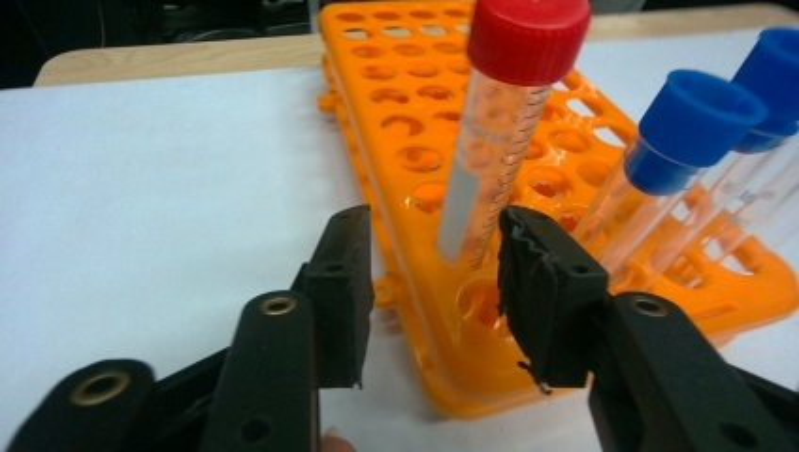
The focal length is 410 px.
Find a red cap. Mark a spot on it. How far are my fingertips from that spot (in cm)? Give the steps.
Where the fingertips would meet: at (434, 253), depth ≈ 11.4 cm
Red cap: at (528, 32), depth ≈ 6.8 cm
Ahead = object depth - fingertip depth = 6.8 - 11.4 = -4.6 cm
Right of the fingertips ≈ 1.2 cm
Down from the fingertips ≈ -4.0 cm
Straight-line distance = √(ahead² + right² + down²) = √((-4.6)² + 1.2² + (-4.0)²) = 6.2 cm
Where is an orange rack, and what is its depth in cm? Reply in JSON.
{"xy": [394, 63], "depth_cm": 20.8}
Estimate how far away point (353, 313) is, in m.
0.073
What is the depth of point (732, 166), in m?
0.088
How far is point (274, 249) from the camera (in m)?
0.185
